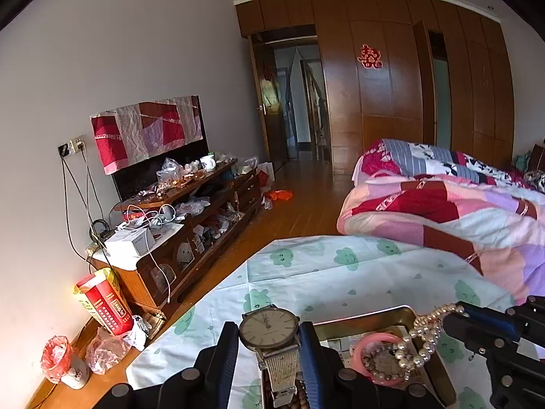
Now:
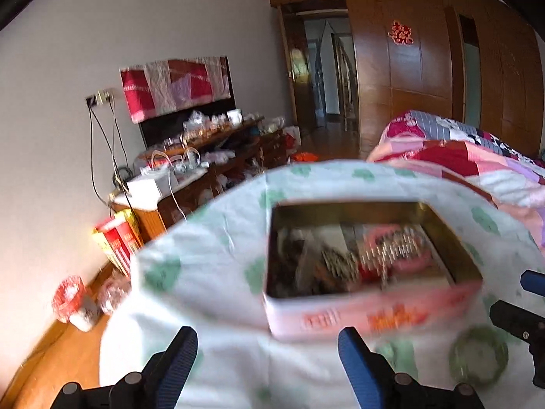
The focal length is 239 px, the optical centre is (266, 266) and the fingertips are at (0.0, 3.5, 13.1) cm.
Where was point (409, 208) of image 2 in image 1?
[394, 313]
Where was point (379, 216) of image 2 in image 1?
[364, 324]
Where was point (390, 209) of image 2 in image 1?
[375, 316]
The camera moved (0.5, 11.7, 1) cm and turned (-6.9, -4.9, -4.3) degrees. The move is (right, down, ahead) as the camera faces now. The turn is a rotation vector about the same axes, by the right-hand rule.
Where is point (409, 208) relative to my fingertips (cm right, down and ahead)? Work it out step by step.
Match in image 1: (394, 313)
Lens distortion: too large to triangulate
Depth by eye ≈ 25.9 cm
Right of the camera ≈ 18.2 cm
Down from the camera ≈ -7.4 cm
From the fingertips = (right, down, depth) − fingertips = (18.2, -7.4, 25.9) − (0.0, 3.5, 13.1) = (18.2, -10.9, 12.8) cm
Between the fingers? no
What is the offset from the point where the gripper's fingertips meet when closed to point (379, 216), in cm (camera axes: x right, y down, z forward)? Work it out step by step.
Match in image 1: (364, 324)
Lens distortion: too large to triangulate
Depth by eye ≈ 27.5 cm
Right of the camera ≈ 14.3 cm
Down from the camera ≈ -6.4 cm
From the fingertips = (right, down, depth) − fingertips = (14.3, -6.4, 27.5) − (0.0, 3.5, 13.1) = (14.3, -9.9, 14.4) cm
Between the fingers? no
